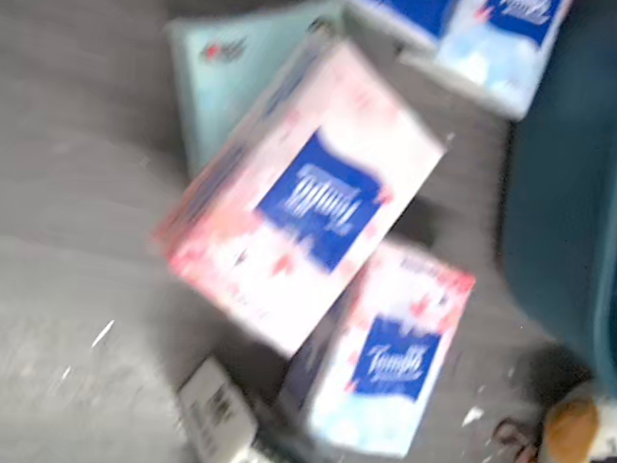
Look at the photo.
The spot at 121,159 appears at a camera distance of 201mm.
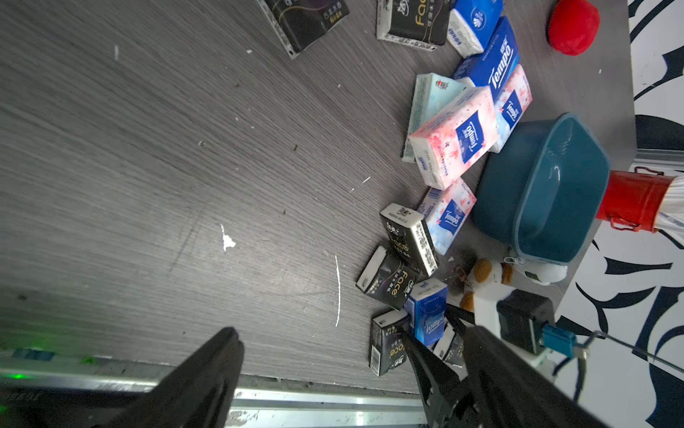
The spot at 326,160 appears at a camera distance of 203mm.
